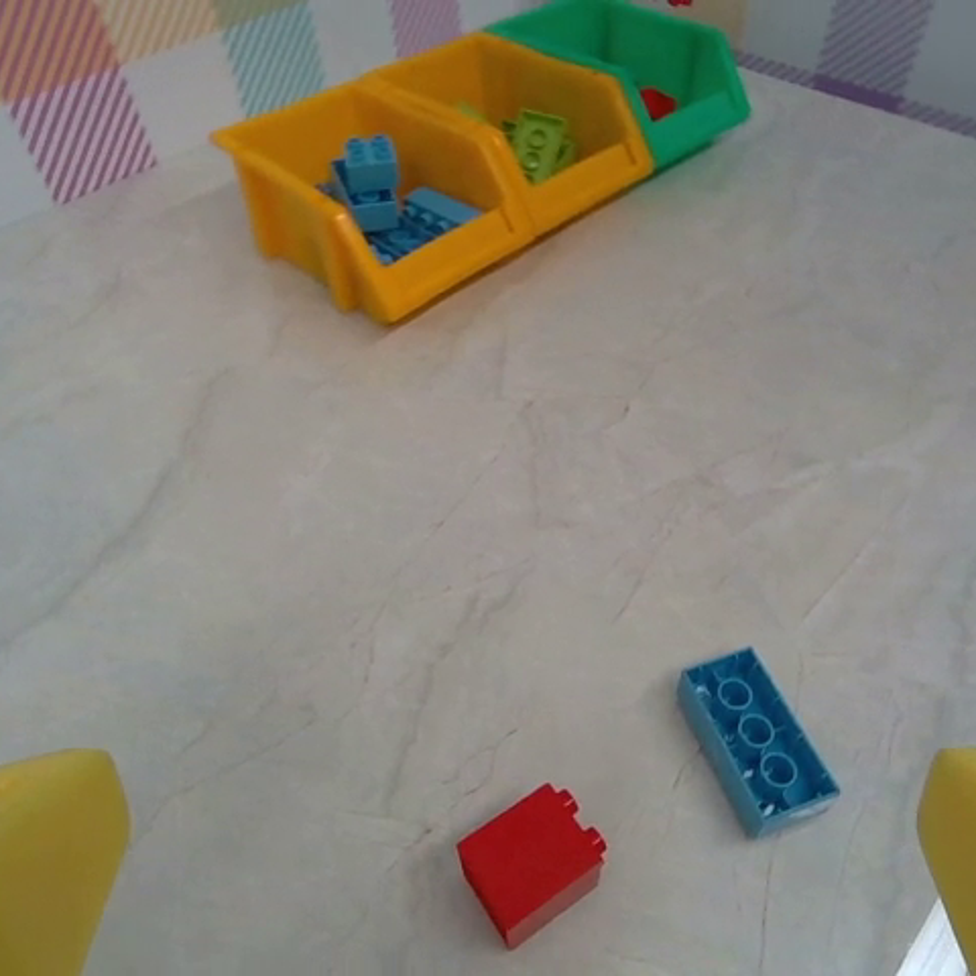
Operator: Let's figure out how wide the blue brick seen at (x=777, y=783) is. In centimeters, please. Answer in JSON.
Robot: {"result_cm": 3.6}
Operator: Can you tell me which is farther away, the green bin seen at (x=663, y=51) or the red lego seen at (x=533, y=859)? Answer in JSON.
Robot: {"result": "green bin"}
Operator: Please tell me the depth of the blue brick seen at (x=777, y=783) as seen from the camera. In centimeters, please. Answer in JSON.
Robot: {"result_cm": 28.5}
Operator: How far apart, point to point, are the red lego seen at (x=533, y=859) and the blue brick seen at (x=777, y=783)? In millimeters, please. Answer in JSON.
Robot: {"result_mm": 92}
